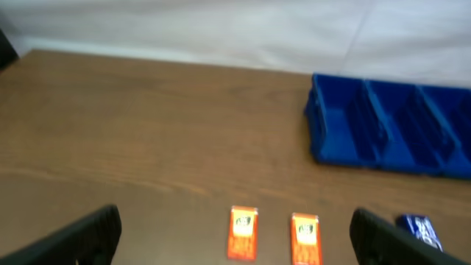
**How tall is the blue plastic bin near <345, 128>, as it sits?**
Approximately 0.082 meters

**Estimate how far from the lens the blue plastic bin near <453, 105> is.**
Approximately 0.462 meters

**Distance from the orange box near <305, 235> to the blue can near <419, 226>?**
Approximately 0.157 meters

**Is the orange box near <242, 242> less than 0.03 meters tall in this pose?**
Yes

